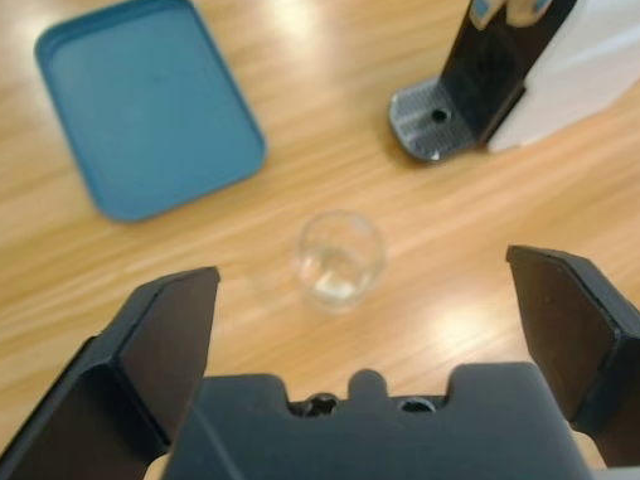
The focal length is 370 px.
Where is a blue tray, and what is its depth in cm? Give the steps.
Location: (163, 131)
Edge pixels: (67, 135), (227, 70)
Apparent span = sqrt((227 - 67)^2 + (135 - 70)^2) = 173 px
Actual span: about 16.8 cm
Distance from the camera = focal length * actual span / apparent span = 370 * 16.8 / 173 = 35.9 cm
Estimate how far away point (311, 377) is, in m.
0.346
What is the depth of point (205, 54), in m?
0.393
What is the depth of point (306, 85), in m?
0.404
